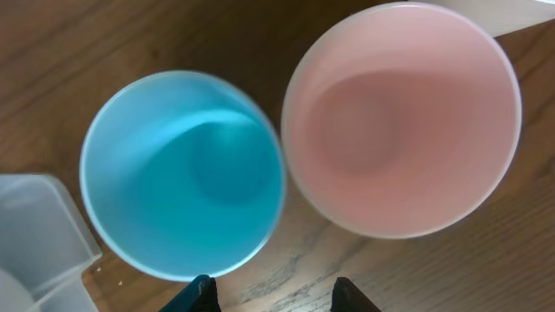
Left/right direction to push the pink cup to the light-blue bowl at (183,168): left.
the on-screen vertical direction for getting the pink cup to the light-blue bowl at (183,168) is down
